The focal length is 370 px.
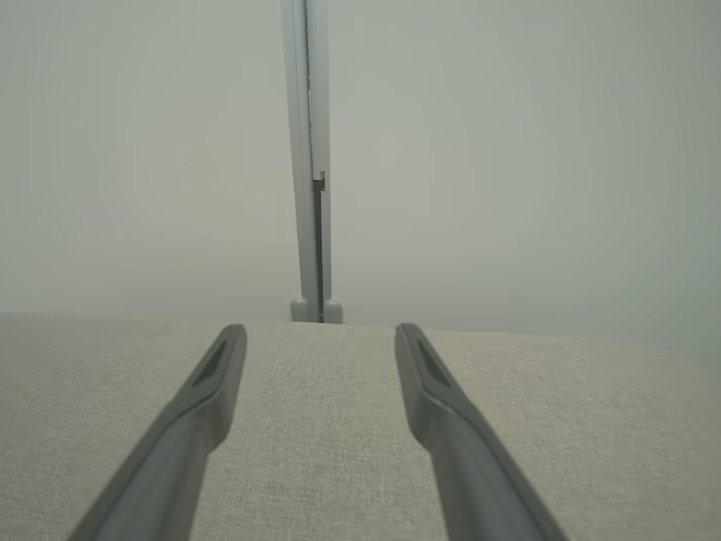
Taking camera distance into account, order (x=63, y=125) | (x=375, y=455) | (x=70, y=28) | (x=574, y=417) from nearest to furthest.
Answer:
1. (x=375, y=455)
2. (x=574, y=417)
3. (x=70, y=28)
4. (x=63, y=125)

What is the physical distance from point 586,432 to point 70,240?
3.214 ft

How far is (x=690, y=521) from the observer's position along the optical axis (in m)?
0.24

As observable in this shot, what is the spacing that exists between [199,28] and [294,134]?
0.739ft

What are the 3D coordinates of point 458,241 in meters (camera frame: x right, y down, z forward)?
(0.181, -0.052, 0.728)

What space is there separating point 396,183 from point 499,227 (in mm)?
202

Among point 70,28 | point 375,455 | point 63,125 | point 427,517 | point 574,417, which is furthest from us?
point 63,125

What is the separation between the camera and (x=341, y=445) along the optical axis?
0.913 feet

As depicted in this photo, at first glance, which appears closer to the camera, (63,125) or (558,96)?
(558,96)

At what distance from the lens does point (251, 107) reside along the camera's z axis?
2.147ft

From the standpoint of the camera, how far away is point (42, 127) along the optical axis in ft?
2.23

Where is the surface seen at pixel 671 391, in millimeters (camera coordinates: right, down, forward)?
(298, 117, 374)

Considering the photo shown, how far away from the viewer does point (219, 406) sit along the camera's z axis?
0.07 meters

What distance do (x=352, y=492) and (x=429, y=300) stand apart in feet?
1.85

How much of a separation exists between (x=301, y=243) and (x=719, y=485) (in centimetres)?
64.9

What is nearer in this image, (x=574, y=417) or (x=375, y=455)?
(x=375, y=455)

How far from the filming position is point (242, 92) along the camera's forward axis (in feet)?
2.12

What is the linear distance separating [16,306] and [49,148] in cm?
46.6

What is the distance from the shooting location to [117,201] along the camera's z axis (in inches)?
28.86

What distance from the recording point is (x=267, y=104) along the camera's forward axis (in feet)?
2.14

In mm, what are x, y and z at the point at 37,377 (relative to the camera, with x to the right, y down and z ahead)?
(-333, 110, 335)

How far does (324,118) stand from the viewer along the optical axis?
657mm

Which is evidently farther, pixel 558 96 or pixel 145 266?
pixel 145 266
